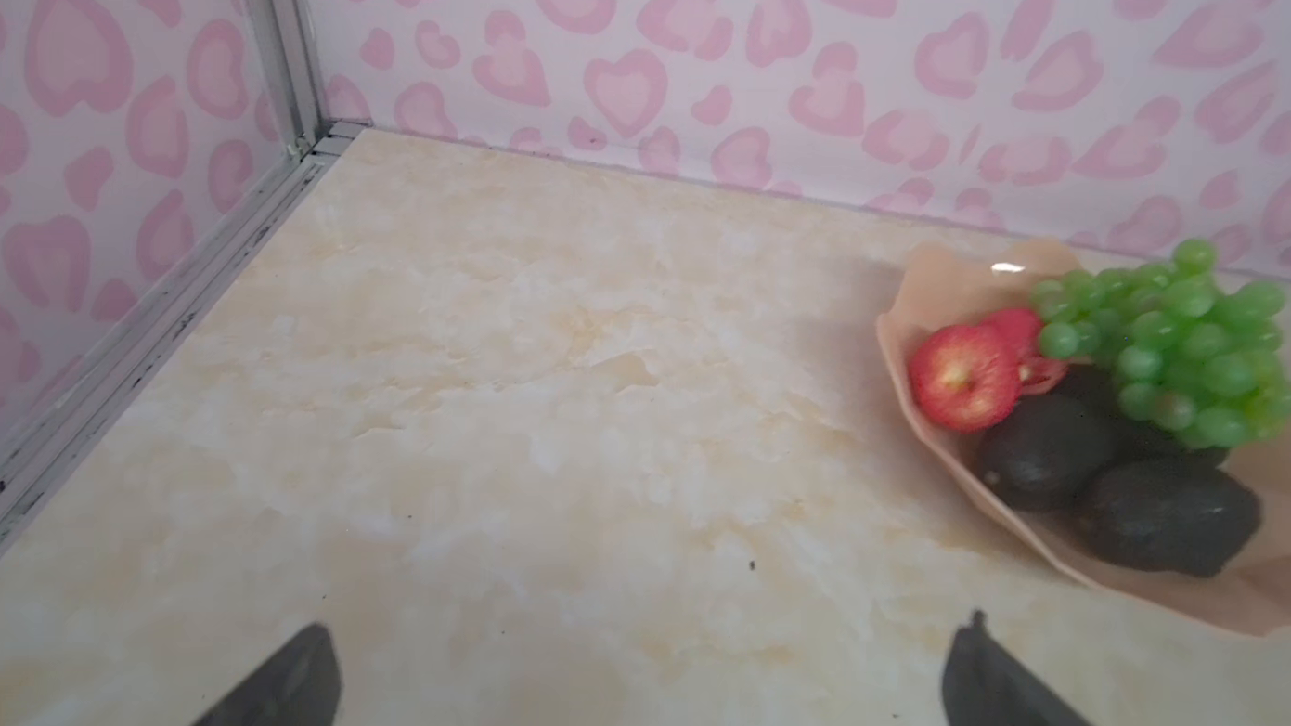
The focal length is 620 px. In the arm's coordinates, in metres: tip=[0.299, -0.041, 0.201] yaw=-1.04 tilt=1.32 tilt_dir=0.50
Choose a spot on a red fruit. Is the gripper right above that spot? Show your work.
Red fruit: at (964, 367)
Spot straight below the gripper: below the picture
Error right in the picture ~ 0.200 m
Error up in the picture ~ 0.198 m
Picture right, in the arm's axes = (cos(yaw), sin(yaw)) = (cos(-1.04), sin(-1.04)) = (0.506, -0.862)
Picture up, in the arm's axes = (-sin(yaw), cos(yaw)) = (0.862, 0.506)
Move = error right * picture right + error up * picture up = 0.200 * (0.506, -0.862) + 0.198 * (0.862, 0.506) = (0.272, -0.072) m
New position = tip + move = (0.299, -0.041) + (0.272, -0.072) = (0.571, -0.113) m
Length of the move = sqrt(0.272**2 + (-0.072)**2) = 0.281 m
Lined up (within 0.02 m)? 0.281 >= 0.02, so no
